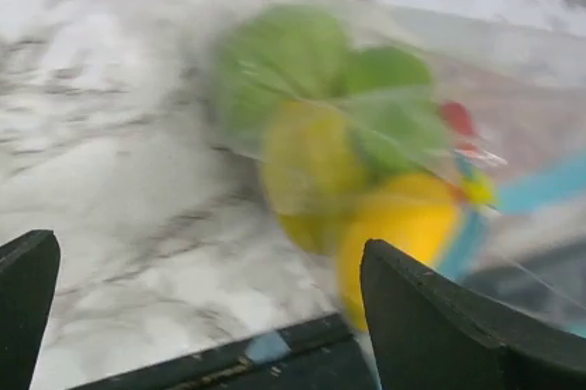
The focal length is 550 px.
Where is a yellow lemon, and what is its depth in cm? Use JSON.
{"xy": [313, 175], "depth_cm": 30.8}
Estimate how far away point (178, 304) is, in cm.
39.5
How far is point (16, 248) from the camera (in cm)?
12.9
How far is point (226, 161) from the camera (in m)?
0.406
